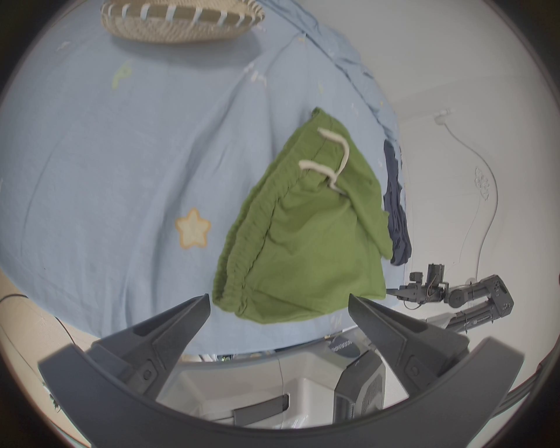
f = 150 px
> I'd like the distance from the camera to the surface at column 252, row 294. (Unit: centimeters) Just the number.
16.8
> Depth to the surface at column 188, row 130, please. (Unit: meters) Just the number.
0.128
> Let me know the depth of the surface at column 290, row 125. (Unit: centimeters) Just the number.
21.8
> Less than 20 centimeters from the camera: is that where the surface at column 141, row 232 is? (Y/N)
Y
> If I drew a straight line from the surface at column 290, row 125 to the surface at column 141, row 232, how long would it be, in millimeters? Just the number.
244
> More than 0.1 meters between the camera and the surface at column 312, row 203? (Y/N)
Y
